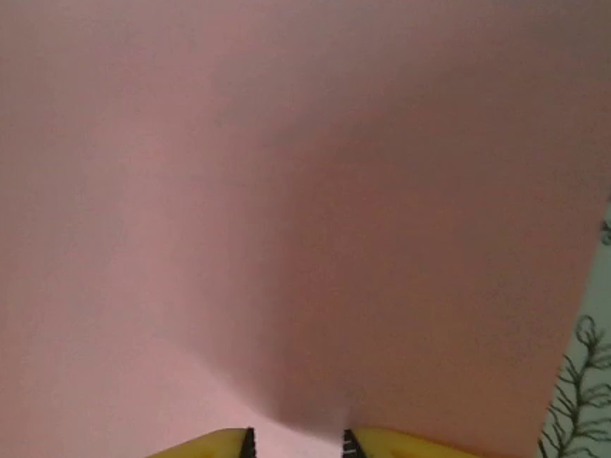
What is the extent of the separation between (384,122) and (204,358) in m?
0.058

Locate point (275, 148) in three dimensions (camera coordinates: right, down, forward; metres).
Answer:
(-0.004, -0.012, 0.082)

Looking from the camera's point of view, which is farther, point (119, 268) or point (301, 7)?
point (119, 268)

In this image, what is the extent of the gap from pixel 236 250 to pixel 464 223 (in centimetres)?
3.8

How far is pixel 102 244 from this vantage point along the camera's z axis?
107 millimetres

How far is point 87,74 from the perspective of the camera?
95 mm

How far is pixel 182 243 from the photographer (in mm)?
97

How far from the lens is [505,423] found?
76 millimetres

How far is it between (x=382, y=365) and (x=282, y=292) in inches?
0.76

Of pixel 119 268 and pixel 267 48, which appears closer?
pixel 267 48

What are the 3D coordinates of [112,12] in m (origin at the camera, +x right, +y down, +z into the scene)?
(-0.031, -0.035, 0.088)

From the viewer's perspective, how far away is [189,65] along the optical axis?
8.5 cm

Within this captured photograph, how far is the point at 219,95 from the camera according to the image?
0.276ft

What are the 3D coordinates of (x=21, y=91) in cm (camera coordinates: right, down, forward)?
(-5.5, -2.6, 10.6)

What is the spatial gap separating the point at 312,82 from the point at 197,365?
2.32 inches

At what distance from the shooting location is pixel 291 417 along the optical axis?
9.7 cm

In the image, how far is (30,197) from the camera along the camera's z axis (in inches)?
4.49

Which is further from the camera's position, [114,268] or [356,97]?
[114,268]

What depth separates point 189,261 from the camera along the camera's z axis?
3.85 inches

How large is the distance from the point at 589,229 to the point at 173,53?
0.208 ft

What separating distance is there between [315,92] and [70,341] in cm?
8.4
